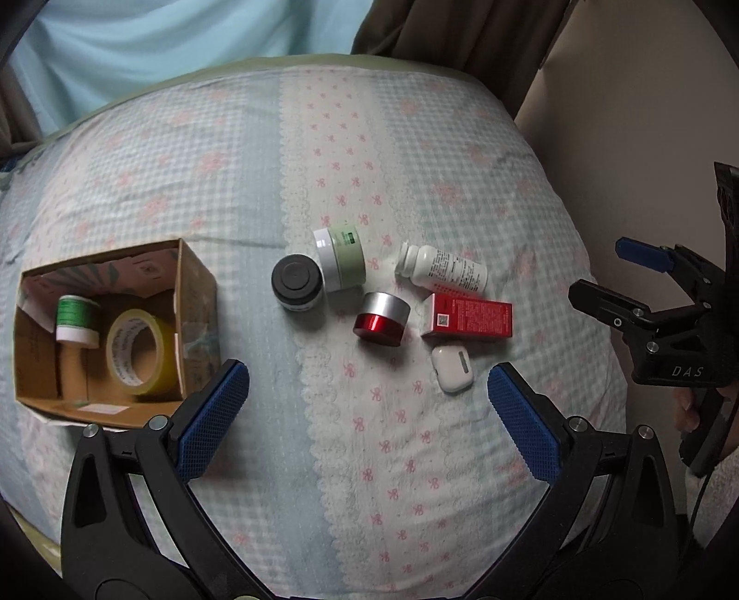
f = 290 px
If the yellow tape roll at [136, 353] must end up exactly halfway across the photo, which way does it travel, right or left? right
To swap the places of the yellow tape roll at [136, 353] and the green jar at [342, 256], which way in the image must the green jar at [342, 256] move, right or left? left
